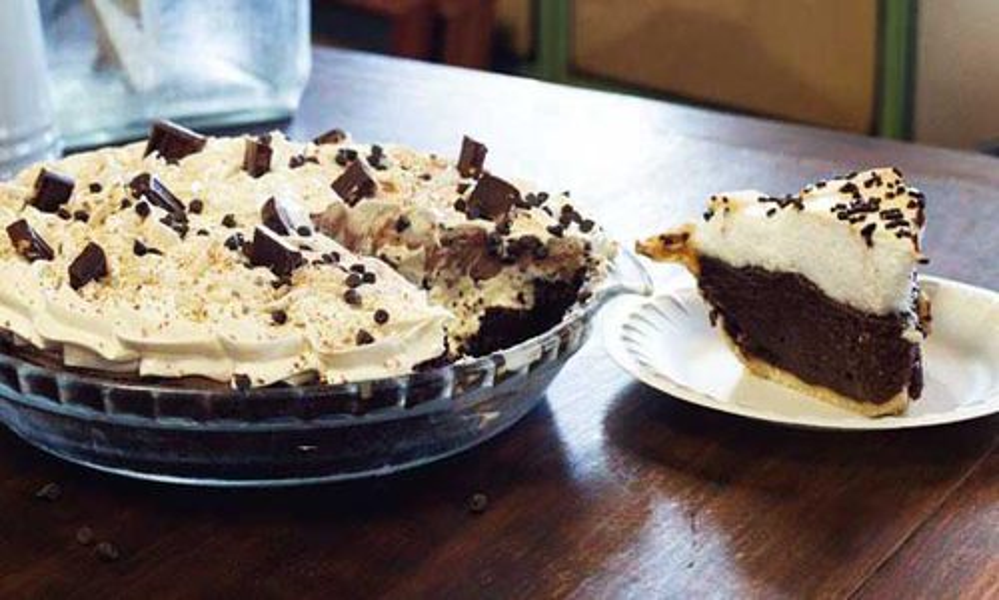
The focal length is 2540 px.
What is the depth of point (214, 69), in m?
1.361
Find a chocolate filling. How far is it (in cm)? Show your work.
Pixel: (812, 333)
Edges: (698, 279), (920, 383)
Apparent span = sqrt((920 - 698)^2 + (383 - 279)^2) = 245 px
True span ≈ 9.4 cm
Depth = focal length * true span / apparent span = 2540 * 9.4 / 245 = 97.5 cm
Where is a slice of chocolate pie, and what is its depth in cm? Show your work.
Pixel: (816, 285)
Edges: (704, 219), (920, 353)
Apparent span = sqrt((920 - 704)^2 + (353 - 219)^2) = 254 px
True span ≈ 9.7 cm
Depth = focal length * true span / apparent span = 2540 * 9.7 / 254 = 97.0 cm
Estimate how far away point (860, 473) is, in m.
0.931
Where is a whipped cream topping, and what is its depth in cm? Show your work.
Pixel: (828, 237)
Edges: (698, 225), (918, 247)
Apparent span = sqrt((918 - 698)^2 + (247 - 225)^2) = 221 px
True span ≈ 8.3 cm
Depth = focal length * true span / apparent span = 2540 * 8.3 / 221 = 95.4 cm
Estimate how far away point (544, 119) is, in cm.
136.7
